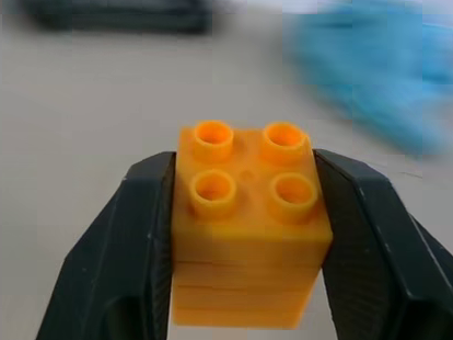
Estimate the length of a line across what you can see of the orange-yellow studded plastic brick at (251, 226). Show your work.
Real size ≈ 4.7 cm
Edges: (249, 326), (254, 129)
Apparent size = √((254 − 249)² + (326 − 129)²) = 197 px
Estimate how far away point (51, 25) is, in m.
0.381
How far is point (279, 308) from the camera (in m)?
0.099
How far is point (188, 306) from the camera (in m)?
0.098
